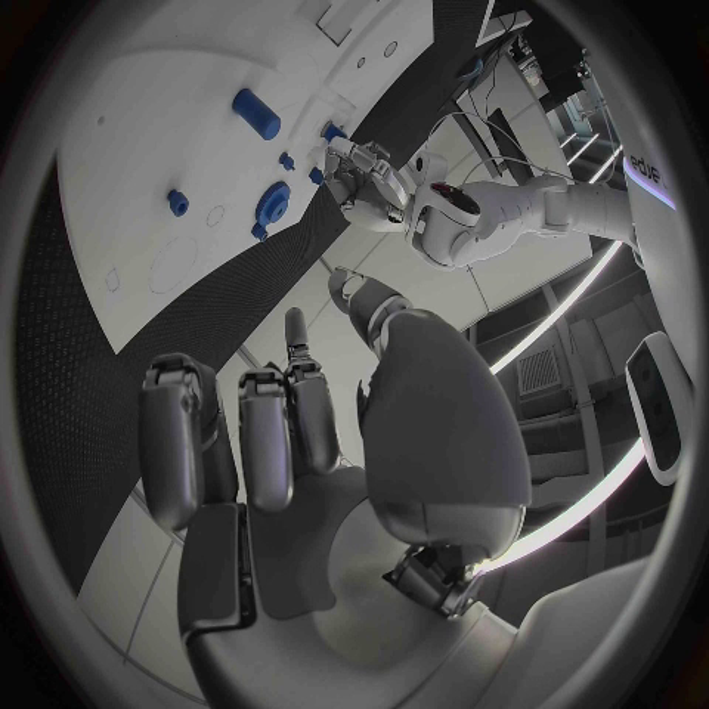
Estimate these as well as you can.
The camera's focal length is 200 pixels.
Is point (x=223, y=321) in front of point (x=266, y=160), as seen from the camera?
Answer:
no
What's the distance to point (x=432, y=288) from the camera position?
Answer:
142 centimeters
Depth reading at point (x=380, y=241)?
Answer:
147 centimeters
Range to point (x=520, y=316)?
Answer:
231 centimeters
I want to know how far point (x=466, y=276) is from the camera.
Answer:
130 centimeters
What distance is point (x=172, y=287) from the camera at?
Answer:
17 centimeters
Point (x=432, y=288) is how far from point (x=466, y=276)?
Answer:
28 centimeters
